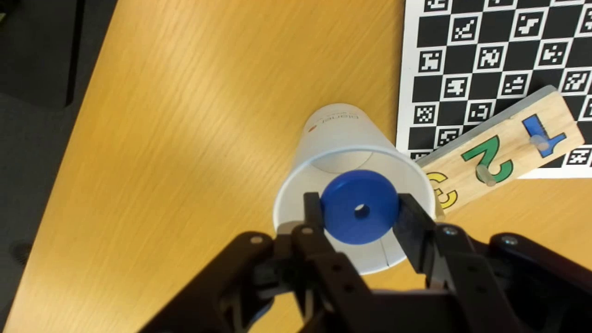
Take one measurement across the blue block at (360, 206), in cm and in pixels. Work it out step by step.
Physical size ≈ 3.7 cm
Opposite edges: (353, 170), (367, 242)
Apparent size = √((367 - 353)² + (242 - 170)²) = 73 px
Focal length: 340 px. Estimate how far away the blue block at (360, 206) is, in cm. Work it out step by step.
Depth = focal length × physical size / apparent size = 340 × 3.7 / 73 = 17.2 cm
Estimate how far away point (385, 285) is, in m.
0.372
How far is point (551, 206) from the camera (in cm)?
30.9
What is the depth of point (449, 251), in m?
0.109
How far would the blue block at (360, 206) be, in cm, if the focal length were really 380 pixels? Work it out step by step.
Depth = focal length × physical size / apparent size = 380 × 3.7 / 73 = 19.3 cm
